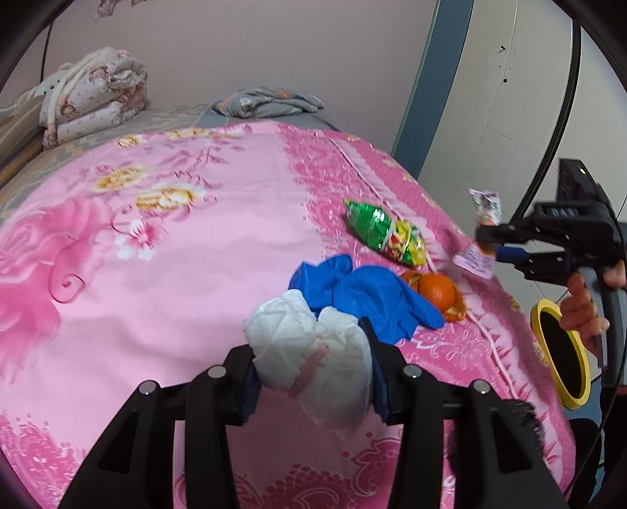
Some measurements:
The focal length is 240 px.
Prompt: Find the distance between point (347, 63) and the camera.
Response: Depth: 1.122 meters.

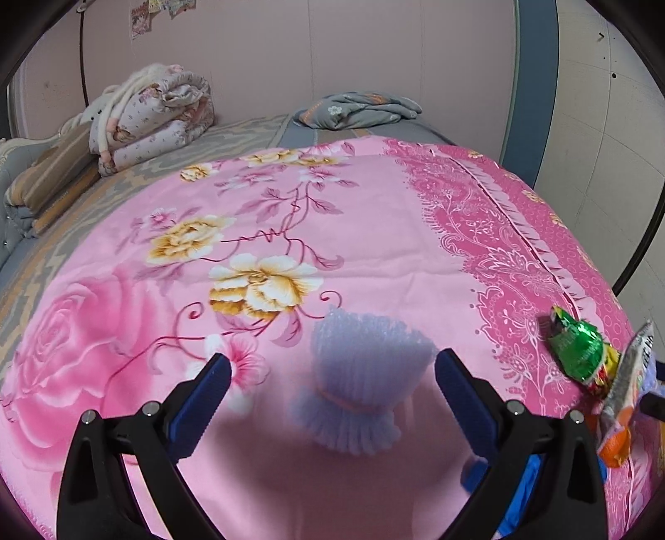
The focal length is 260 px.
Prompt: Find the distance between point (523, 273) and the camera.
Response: Depth: 0.211 meters.

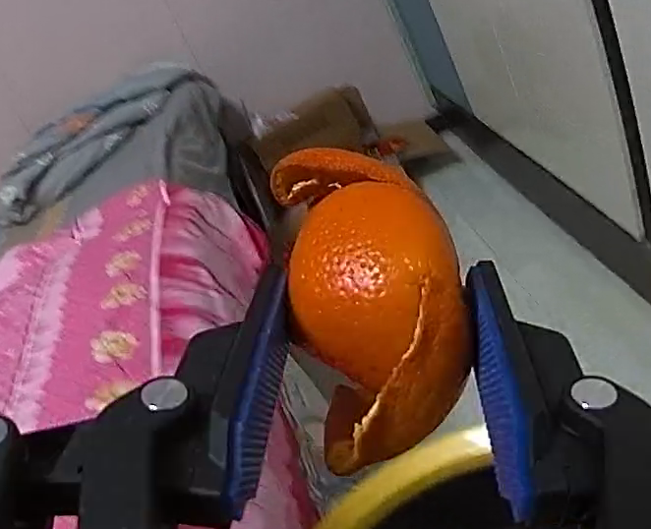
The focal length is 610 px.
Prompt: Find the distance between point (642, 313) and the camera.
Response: Depth: 1.032 meters.

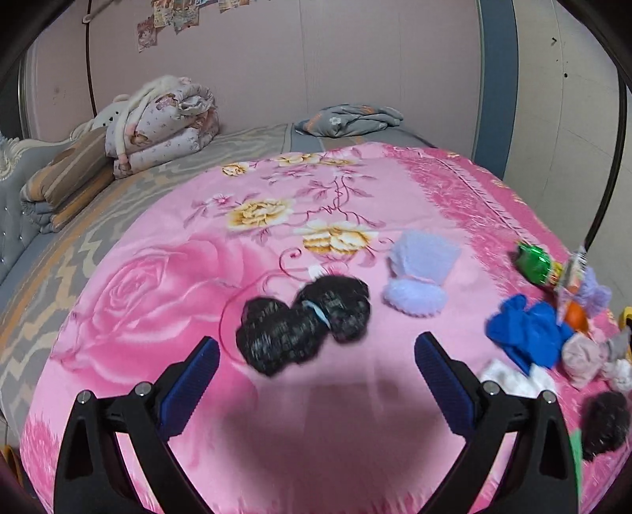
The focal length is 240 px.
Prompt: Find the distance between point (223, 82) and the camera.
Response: Depth: 1.137 meters.

